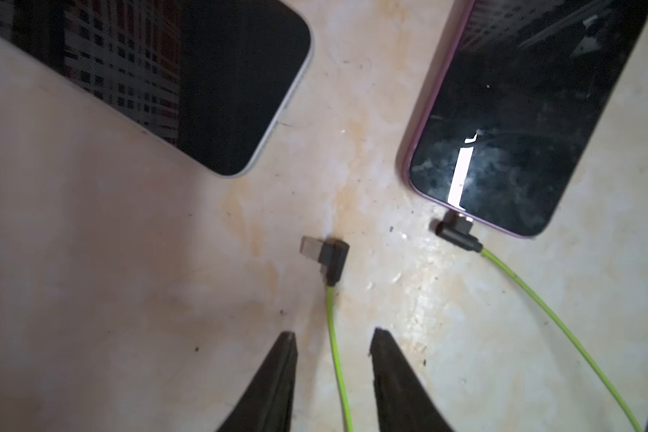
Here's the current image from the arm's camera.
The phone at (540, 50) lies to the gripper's right.
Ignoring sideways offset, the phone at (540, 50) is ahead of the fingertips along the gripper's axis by 63 millimetres.
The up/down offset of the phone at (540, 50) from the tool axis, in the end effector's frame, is 91 millimetres up.
